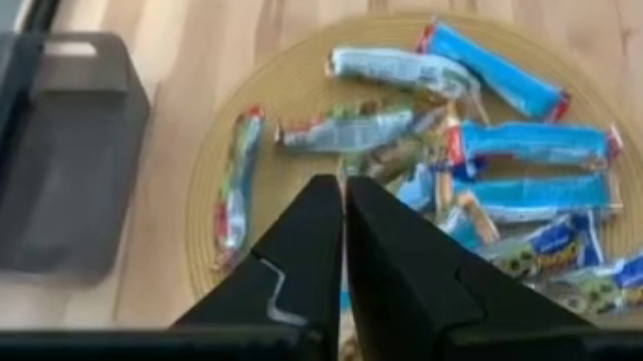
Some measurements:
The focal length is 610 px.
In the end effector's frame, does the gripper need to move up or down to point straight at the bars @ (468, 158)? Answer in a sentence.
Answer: Move down.
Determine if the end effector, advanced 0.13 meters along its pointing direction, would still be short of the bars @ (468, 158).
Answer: yep
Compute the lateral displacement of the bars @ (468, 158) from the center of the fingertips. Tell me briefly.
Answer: Close to 0.123 meters to the right.
